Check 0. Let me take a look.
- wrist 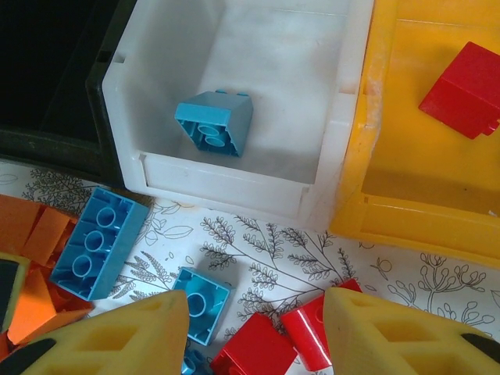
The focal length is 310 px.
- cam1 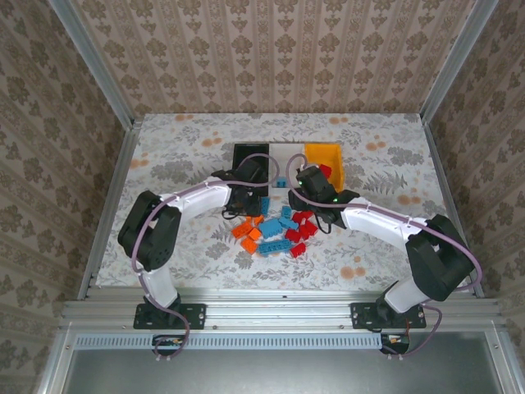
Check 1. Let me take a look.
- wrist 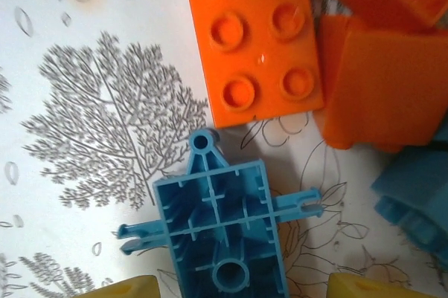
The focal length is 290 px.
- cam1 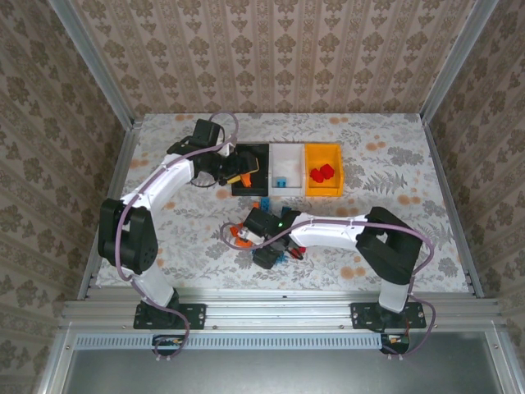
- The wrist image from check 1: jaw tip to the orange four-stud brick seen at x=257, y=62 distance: 6.9 centimeters
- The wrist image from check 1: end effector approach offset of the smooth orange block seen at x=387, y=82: 0.8 centimeters
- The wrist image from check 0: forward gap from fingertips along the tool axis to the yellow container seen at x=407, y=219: 5.5 centimeters
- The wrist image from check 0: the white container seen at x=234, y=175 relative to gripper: 1.0 centimeters to the left, then 0.9 centimeters up, then 8.0 centimeters forward
